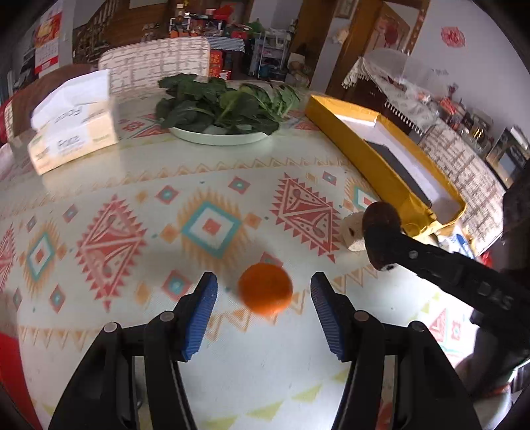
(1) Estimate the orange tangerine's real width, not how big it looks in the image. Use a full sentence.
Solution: Measured across, the orange tangerine comes to 1.3 inches.
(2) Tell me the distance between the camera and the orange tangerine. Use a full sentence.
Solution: Along the camera's viewing axis, the orange tangerine is 4.5 inches out.
